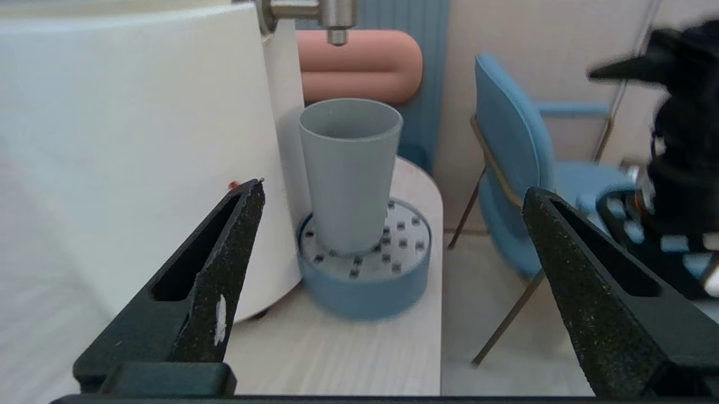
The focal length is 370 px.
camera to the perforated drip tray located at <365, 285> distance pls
11.8 in.
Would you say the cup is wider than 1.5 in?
Yep.
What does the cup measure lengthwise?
5.3 in.
